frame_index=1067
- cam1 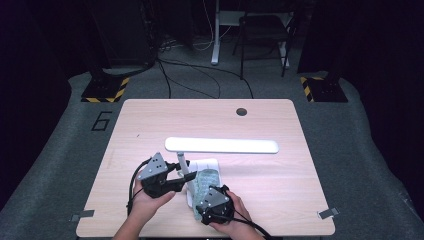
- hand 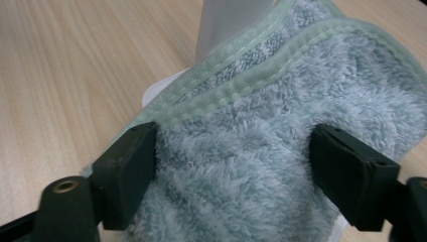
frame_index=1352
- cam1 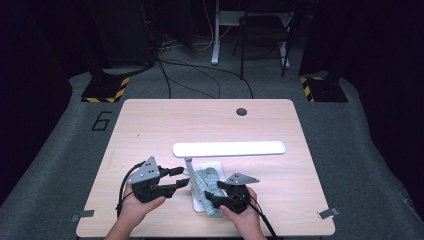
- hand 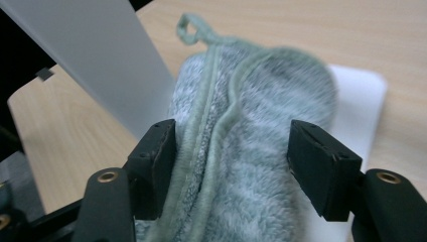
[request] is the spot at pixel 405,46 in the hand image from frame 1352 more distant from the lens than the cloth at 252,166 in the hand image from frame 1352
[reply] yes
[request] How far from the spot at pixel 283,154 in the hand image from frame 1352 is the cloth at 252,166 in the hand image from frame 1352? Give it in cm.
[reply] 1.5cm
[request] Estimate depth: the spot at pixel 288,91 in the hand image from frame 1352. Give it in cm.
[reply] The depth is 11.7cm.
